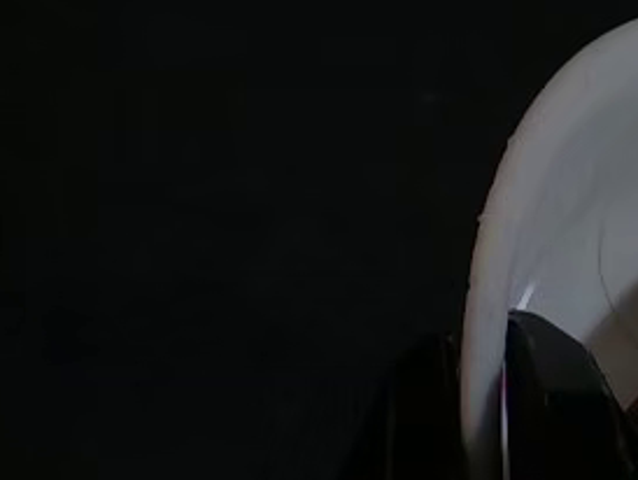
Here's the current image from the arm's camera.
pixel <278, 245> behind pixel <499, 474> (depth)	56.3cm
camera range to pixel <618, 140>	13.3cm
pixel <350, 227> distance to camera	66.3cm
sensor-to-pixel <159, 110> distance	61.3cm
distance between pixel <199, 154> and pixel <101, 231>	7.9cm
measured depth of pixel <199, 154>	62.3cm
